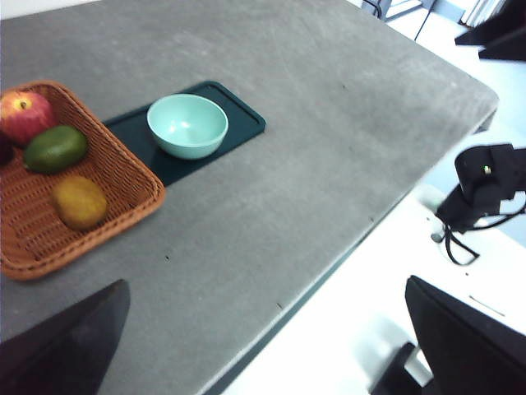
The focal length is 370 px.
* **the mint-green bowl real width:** 0.122 m.
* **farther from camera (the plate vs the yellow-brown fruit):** The plate.
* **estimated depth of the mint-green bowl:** 0.626 m.
